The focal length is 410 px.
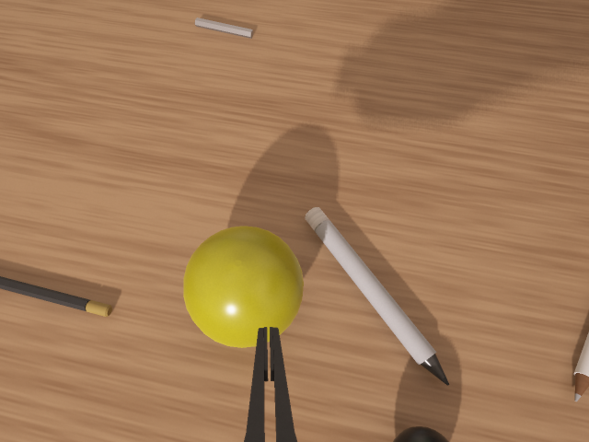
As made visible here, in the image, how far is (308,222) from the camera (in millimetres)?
278

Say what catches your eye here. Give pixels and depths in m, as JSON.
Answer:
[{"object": "ball", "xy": [242, 285], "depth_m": 0.196}, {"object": "marker", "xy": [375, 294], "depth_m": 0.250}, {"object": "pencil", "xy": [15, 286], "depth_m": 0.251}]

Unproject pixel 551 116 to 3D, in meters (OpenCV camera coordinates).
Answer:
(0.201, -0.082, 0.334)

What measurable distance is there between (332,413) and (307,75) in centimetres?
26.2

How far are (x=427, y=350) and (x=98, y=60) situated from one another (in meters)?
0.351

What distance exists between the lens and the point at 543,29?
0.382m

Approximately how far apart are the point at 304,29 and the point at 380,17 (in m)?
0.073

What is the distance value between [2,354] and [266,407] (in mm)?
163

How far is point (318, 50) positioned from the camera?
0.365m

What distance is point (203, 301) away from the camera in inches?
7.85

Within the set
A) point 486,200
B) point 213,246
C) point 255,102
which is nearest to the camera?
point 213,246

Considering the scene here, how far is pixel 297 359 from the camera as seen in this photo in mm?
243

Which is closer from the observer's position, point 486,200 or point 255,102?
point 486,200

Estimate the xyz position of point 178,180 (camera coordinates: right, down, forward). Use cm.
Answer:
(-8.7, -3.0, 29.9)

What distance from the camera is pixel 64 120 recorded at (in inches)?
12.72

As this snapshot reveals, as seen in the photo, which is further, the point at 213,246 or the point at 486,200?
the point at 486,200

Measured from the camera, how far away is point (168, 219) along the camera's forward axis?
284 mm

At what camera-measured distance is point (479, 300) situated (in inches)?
10.36
